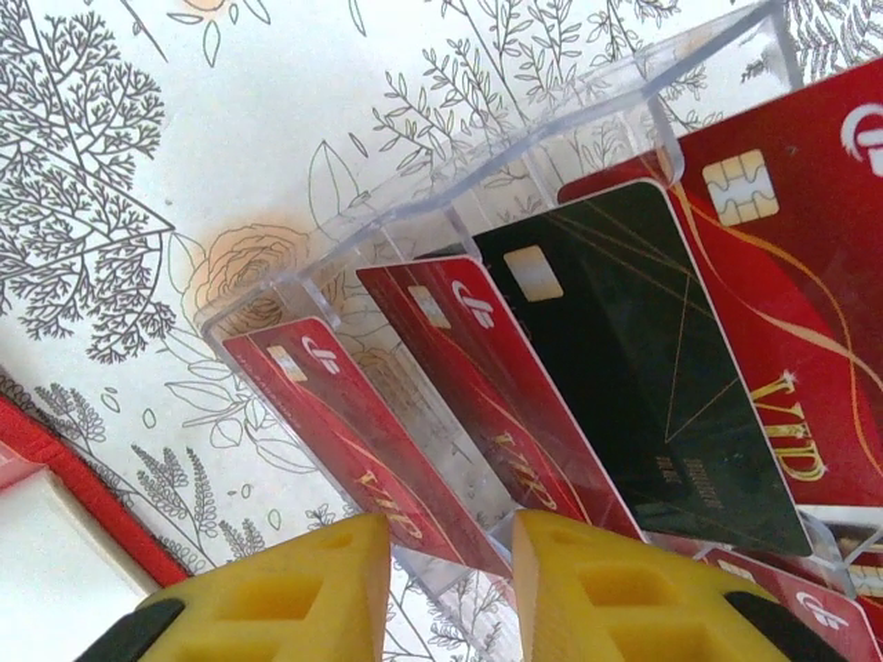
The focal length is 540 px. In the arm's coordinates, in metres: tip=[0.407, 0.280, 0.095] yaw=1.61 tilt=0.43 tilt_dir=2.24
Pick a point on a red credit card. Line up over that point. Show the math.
Red credit card: at (838, 619)
Spot straight below the gripper: (400, 460)
Error right in the picture ~ 0.081 m
Error up in the picture ~ -0.031 m
Picture right, in the arm's axes = (cos(yaw), sin(yaw)) = (cos(1.61), sin(1.61)) = (-0.039, 0.999)
Picture up, in the arm's axes = (-sin(yaw), cos(yaw)) = (-0.999, -0.039)
Move = error right * picture right + error up * picture up = 0.081 * (-0.039, 0.999) + (-0.031) * (-0.999, -0.039) = (0.028, 0.082) m
Target = tip + move = (0.407, 0.280) + (0.028, 0.082) = (0.435, 0.362) m
Length of the move = sqrt(0.028**2 + 0.082**2) = 0.087 m
Lined up before moving (within 0.02 m)? 0.087 >= 0.02, so no
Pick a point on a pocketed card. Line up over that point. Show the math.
Pocketed card: at (295, 362)
Spot straight below the gripper: (400, 460)
Error right in the picture ~ -0.021 m
Error up in the picture ~ 0.022 m
Picture right, in the arm's axes = (cos(yaw), sin(yaw)) = (cos(1.61), sin(1.61)) = (-0.039, 0.999)
Picture up, in the arm's axes = (-sin(yaw), cos(yaw)) = (-0.999, -0.039)
Move = error right * picture right + error up * picture up = -0.021 * (-0.039, 0.999) + 0.022 * (-0.999, -0.039) = (-0.021, -0.022) m
Target = tip + move = (0.407, 0.280) + (-0.021, -0.022) = (0.386, 0.258) m
Length of the move = sqrt((-0.021)**2 + (-0.022)**2) = 0.030 m
Lined up before moving (within 0.02 m)? 0.030 >= 0.02, so no
